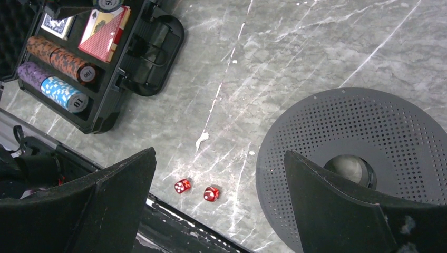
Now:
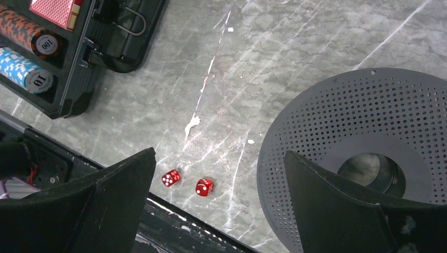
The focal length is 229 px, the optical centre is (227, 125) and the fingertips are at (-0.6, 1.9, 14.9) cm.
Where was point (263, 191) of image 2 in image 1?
[263, 195]
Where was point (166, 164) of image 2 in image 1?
[179, 174]
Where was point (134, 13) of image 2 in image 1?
[158, 50]
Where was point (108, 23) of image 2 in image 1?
[137, 57]
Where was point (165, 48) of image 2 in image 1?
[181, 77]
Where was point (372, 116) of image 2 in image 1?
[345, 124]
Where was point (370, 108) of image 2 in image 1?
[343, 118]
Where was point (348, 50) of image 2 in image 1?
[329, 76]
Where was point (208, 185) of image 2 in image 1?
[215, 192]
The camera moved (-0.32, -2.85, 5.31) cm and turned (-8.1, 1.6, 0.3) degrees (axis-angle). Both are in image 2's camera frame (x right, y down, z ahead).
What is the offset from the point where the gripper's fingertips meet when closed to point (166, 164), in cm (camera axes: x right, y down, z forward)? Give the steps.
In image 1: (179, 174)
Lens distortion: small
Corrected for the turn = (179, 174) rotated by (8.1, -1.6, -0.3) degrees = (173, 141)
Parallax in y = 141 - 164 = -23 px
Pixels from centre = 141 - 125 = 16 px
Depth = (focal length * move down - pixels from centre * move ahead) / parallax = (229 * (-2.85) - 16 * 5.31) / (-23) = (-652.65 - 84.96) / (-23) = -737.61 / (-23) = 32.1 cm
Right of the camera = (x - centre x) * depth / focal length = (166 - 227) * 32.1 / 229 = -8.6 cm
Down from the camera = (y - centre y) * depth / focal length = (164 - 125) * 32.1 / 229 = 5.5 cm
Offset = (right, down, depth) - fingertips = (-8.6, 5.5, 32.1) - (-0.6, 1.9, 14.9) = (-8.0, 3.6, 17.2) cm
Would the fingertips close on that exact spot? no
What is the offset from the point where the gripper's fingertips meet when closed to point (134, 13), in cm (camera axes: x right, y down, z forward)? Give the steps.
In image 1: (158, 50)
Lens distortion: small
Corrected for the turn = (158, 50) rotated by (8.1, -1.6, -0.3) degrees = (146, 12)
Parallax in x = 146 - 134 = 12 px
Pixels from centre = 146 - 227 = -81 px
Depth = (focal length * move right - pixels from centre * move ahead) / parallax = (229 * (-0.32) - (-81) * 5.31) / 12 = (-73.28 - (-430.11)) / 12 = 356.83 / 12 = 29.7 cm
Right of the camera = (x - centre x) * depth / focal length = (134 - 227) * 29.7 / 229 = -12.1 cm
Down from the camera = (y - centre y) * depth / focal length = (13 - 125) * 29.7 / 229 = -14.5 cm
Offset = (right, down, depth) - fingertips = (-12.1, -14.5, 29.7) - (-0.6, 1.9, 14.9) = (-11.5, -16.4, 14.8) cm
Would the fingertips close on that exact spot? no
